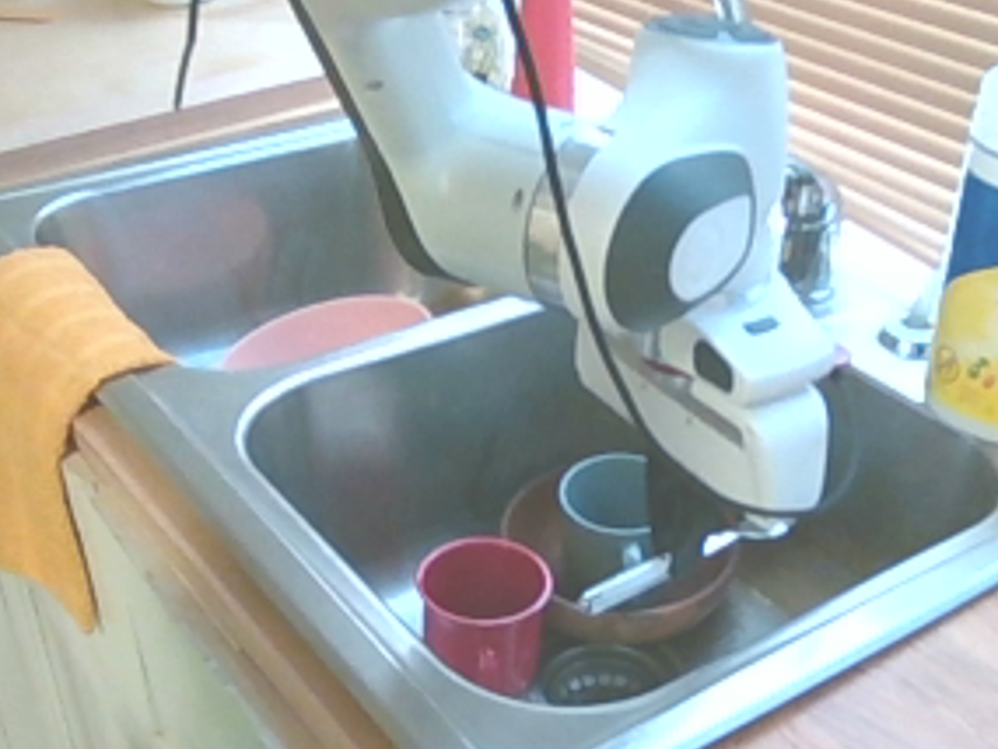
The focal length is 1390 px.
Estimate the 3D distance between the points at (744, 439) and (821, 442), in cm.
4.1
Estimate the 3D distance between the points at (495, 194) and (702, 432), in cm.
20.2
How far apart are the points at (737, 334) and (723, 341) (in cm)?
1.0
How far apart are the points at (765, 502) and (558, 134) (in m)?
0.227
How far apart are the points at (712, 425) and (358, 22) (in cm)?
31.9
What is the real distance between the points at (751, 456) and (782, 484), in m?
0.023
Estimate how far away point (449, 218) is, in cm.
67.5
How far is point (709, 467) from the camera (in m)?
0.791
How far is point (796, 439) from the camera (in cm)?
73.5
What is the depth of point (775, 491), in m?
0.743
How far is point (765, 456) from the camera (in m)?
0.731
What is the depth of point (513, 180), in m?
0.652
